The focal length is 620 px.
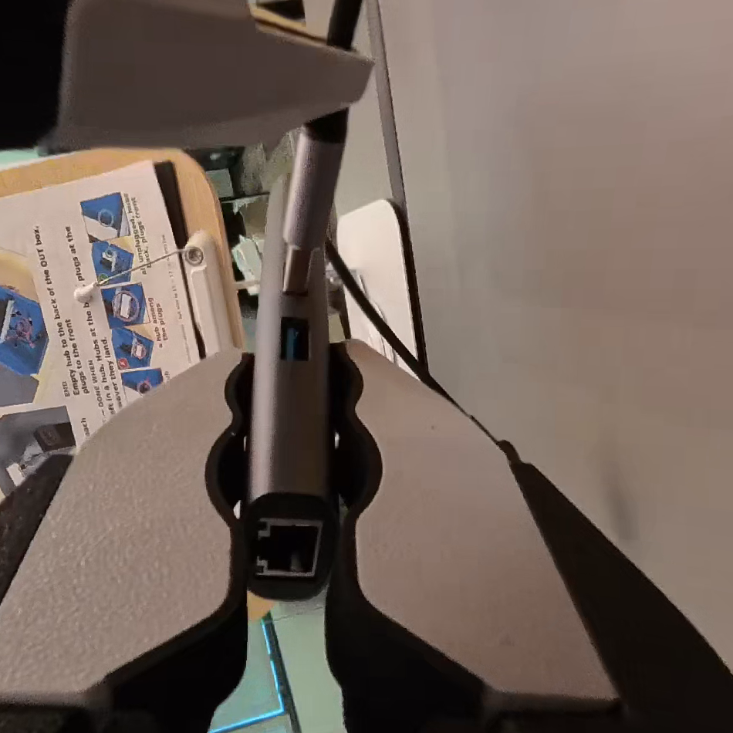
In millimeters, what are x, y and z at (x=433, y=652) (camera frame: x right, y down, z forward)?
(6, 31, 67)

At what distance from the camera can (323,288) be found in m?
0.13

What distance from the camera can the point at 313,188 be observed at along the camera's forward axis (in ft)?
0.36

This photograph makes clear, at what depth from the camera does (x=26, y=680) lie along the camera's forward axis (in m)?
0.06

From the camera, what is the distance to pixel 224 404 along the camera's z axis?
103 millimetres

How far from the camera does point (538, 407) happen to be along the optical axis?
11.96 inches

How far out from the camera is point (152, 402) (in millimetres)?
103

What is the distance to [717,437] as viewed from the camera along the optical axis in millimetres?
206

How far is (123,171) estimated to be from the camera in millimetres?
376

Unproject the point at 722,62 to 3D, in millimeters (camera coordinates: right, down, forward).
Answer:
(92, -80, 183)

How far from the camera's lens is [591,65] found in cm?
22.9
